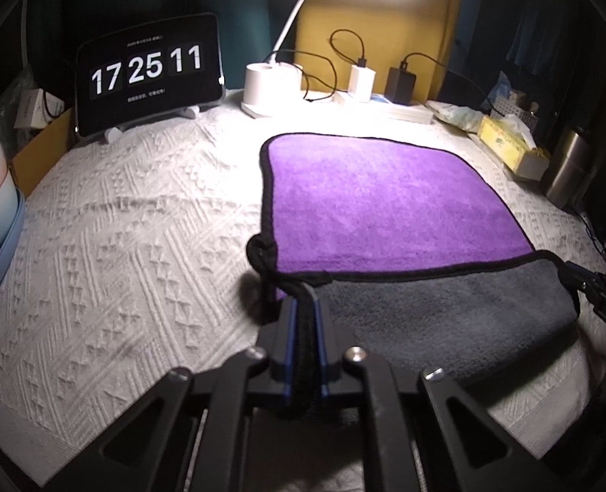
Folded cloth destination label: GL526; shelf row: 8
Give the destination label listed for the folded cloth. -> The destination label for the folded cloth is GL526.
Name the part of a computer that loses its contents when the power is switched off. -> RAM
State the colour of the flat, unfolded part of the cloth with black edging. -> The flat part of the cloth is purple.
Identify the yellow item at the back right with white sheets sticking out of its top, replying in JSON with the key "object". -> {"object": "tissue box"}
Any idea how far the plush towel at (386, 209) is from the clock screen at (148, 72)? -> 38.9 cm.
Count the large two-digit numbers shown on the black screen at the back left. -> Three numbers
